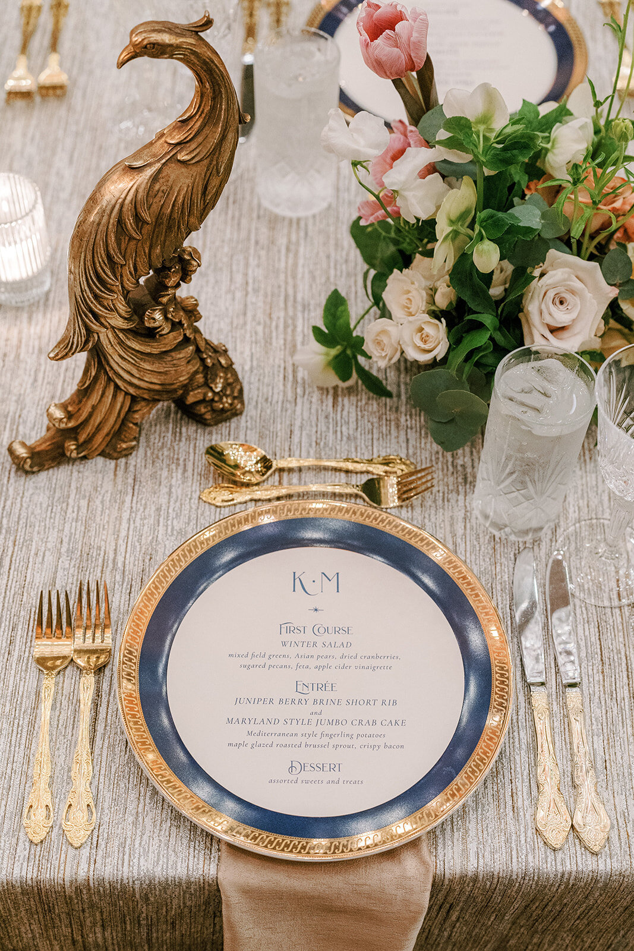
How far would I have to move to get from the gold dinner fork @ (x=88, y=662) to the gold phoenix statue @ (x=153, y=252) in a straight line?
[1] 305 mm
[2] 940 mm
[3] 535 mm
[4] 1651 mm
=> 1
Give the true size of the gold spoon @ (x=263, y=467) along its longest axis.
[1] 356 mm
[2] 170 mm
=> 2
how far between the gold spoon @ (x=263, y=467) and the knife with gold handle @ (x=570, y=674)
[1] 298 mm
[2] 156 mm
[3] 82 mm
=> 1
